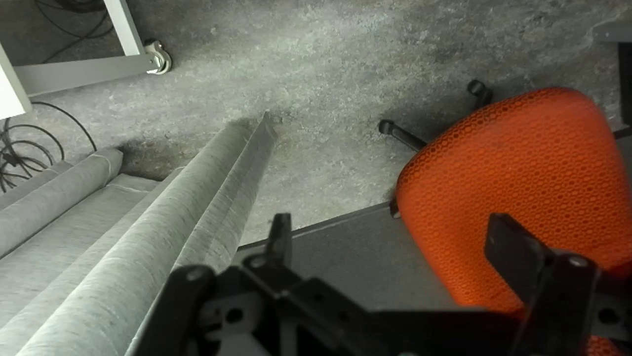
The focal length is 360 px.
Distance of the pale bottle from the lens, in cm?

no pale bottle in this image

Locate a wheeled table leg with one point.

[124, 30]

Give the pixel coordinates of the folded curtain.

[134, 242]

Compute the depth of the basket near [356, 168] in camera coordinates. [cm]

not in this picture

